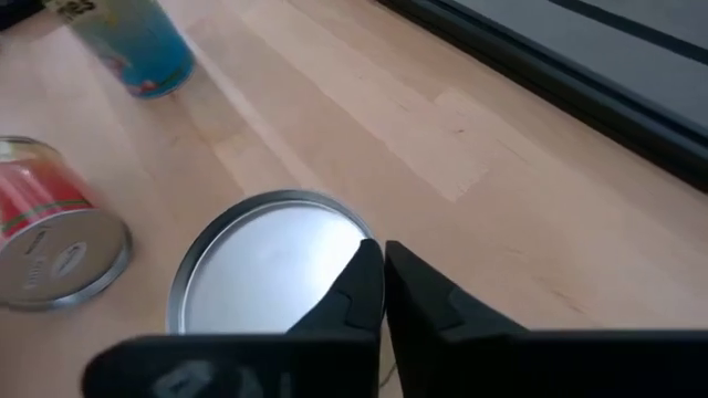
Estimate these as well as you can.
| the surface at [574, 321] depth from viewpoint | 170 millimeters. |
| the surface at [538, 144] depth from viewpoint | 217 millimeters. |
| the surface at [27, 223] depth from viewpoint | 175 millimeters. |
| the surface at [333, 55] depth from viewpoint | 284 millimeters. |
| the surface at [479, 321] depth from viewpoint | 60 millimeters. |
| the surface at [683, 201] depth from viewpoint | 186 millimeters. |
